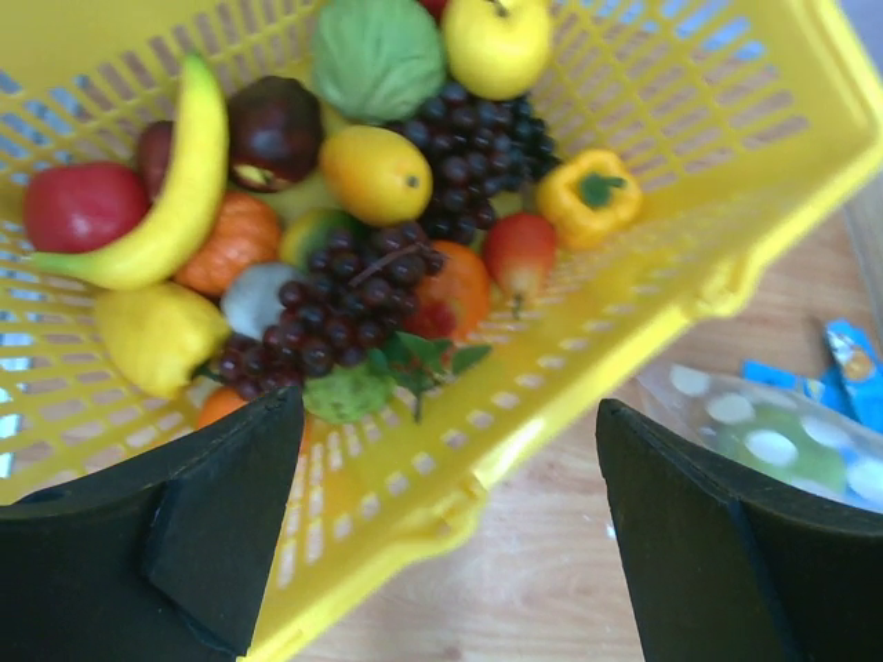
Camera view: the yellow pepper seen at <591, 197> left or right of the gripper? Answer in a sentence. To line up with the yellow pepper seen at <591, 197>, the gripper must shift right.
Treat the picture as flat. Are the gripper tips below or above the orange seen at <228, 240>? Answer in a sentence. The gripper tips appear below the orange seen at <228, 240> in the picture.
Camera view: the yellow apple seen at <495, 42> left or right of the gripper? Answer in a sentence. To line up with the yellow apple seen at <495, 42>, the gripper must shift right.
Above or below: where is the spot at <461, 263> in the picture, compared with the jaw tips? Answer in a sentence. In the picture, the spot at <461, 263> is above the jaw tips.
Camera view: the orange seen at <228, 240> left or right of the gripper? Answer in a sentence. To line up with the orange seen at <228, 240>, the gripper must shift left.
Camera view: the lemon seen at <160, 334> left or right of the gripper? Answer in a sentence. To line up with the lemon seen at <160, 334>, the gripper must shift left.
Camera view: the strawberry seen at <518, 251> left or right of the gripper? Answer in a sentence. To line up with the strawberry seen at <518, 251>, the gripper must shift right.
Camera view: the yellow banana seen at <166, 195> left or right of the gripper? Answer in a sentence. To line up with the yellow banana seen at <166, 195>, the gripper must shift left.
